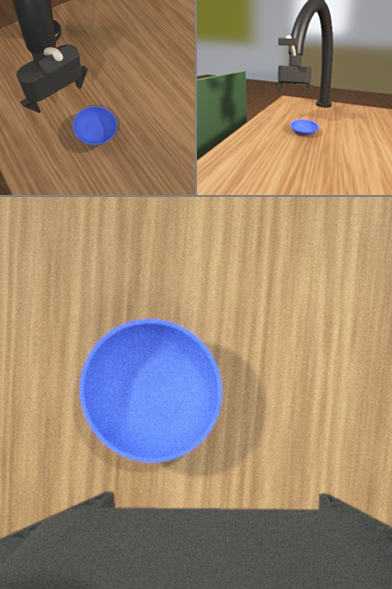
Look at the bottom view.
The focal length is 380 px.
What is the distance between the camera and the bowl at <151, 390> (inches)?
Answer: 12.1 in
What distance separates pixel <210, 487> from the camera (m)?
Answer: 0.309 m
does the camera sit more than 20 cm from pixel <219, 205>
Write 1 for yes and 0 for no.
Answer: 1
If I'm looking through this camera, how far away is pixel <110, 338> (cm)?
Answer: 28.9 cm
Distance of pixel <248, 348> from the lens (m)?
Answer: 0.300 m
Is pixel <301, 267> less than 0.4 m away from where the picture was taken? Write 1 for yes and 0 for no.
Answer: 1
